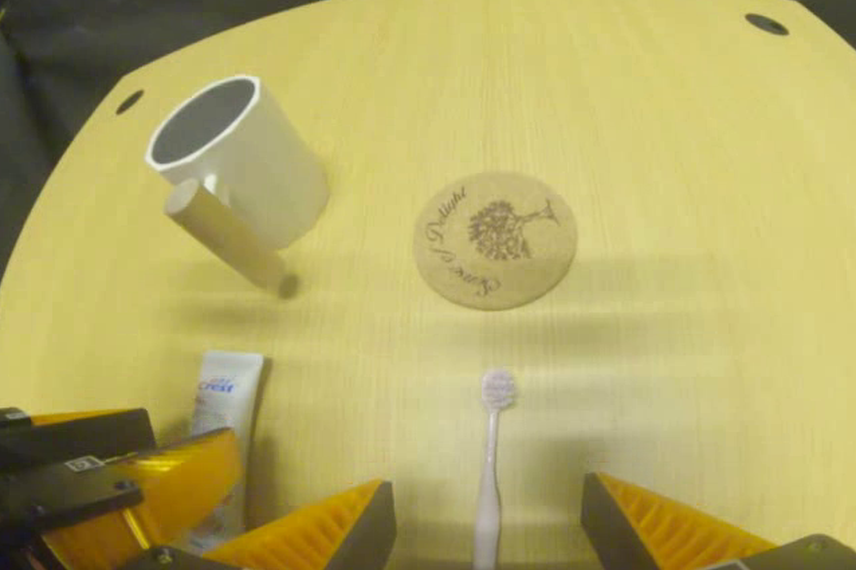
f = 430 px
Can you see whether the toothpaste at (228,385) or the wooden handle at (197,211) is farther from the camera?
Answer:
The toothpaste.
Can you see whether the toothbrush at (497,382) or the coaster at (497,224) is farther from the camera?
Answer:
The coaster.
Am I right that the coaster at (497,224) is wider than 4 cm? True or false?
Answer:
True.
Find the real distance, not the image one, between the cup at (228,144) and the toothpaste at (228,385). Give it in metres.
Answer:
I get 0.144 m.
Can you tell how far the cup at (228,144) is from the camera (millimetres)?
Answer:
Close to 170 mm.
